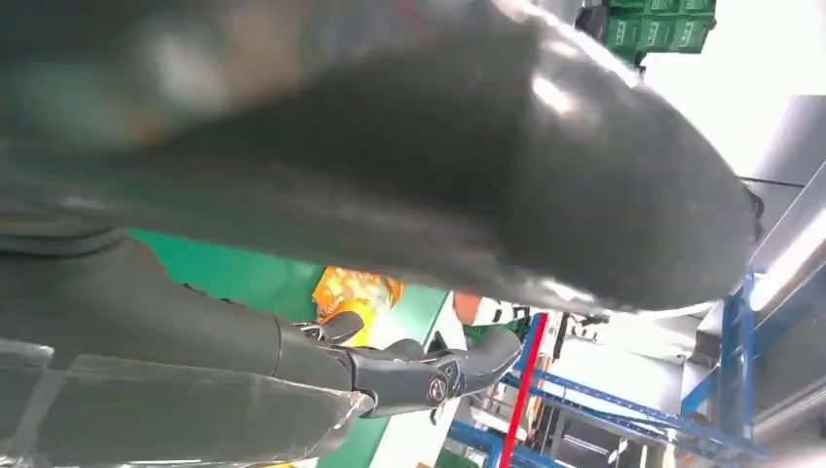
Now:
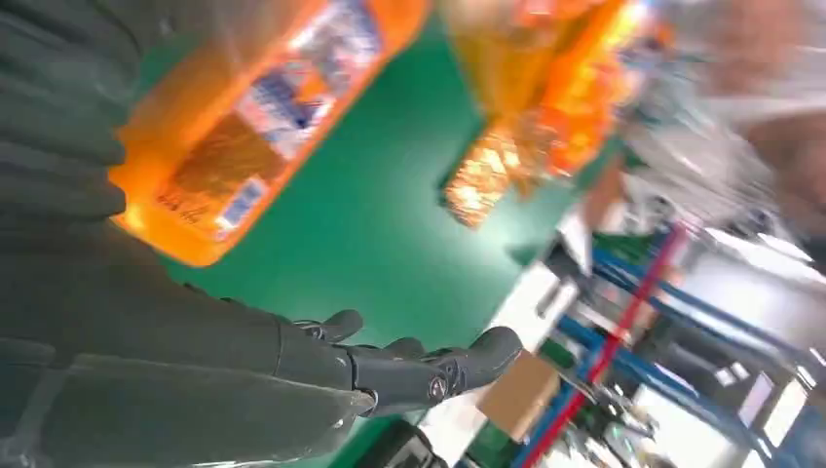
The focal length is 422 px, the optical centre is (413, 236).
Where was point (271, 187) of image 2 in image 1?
hidden
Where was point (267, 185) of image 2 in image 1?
hidden
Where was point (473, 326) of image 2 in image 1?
[366, 444]
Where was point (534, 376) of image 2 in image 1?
out of view
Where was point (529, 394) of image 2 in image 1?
out of view
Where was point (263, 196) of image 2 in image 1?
hidden
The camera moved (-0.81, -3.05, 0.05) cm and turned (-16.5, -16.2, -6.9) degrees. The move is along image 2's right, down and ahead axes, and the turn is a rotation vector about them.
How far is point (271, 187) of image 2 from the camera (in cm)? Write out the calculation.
In image 1: hidden, so can't triangulate
Estimated depth ~ 24.9 cm
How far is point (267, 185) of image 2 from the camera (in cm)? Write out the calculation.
In image 1: hidden, so can't triangulate
Estimated depth ~ 24.6 cm
